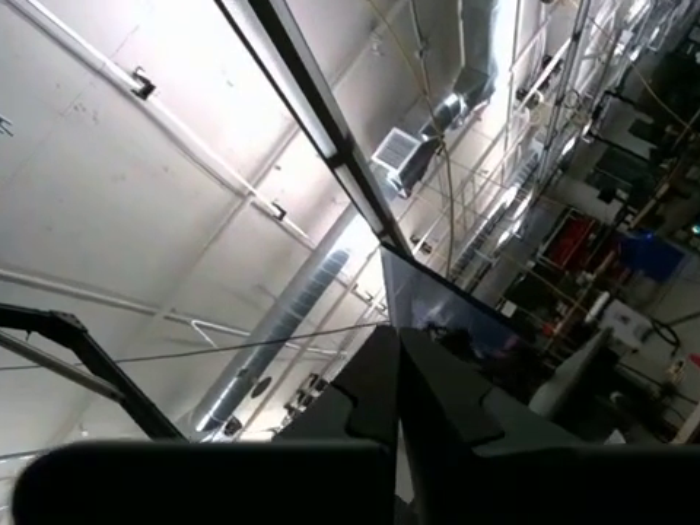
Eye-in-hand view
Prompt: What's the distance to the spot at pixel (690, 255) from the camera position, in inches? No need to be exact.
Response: It's roughly 194 in from the lens.

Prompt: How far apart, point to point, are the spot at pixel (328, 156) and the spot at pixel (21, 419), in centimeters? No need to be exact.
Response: The distance is about 258 cm.

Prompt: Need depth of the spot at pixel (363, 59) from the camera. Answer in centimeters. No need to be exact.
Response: Around 355 cm.

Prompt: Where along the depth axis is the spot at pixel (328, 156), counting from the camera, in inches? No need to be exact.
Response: The depth is 98 in.

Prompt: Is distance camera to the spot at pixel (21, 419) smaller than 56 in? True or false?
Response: false

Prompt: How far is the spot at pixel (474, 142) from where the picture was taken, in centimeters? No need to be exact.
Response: 515 cm, roughly.

